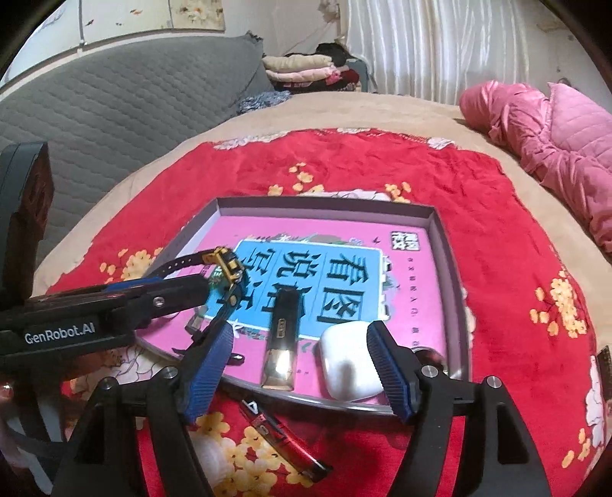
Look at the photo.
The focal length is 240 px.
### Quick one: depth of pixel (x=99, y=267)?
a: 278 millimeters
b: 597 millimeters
a

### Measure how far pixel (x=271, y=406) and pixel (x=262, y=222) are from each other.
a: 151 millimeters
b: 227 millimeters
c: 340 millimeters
b

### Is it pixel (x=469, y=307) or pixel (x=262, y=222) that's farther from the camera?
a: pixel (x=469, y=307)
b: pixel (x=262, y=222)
b

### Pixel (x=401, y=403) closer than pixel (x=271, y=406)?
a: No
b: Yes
b

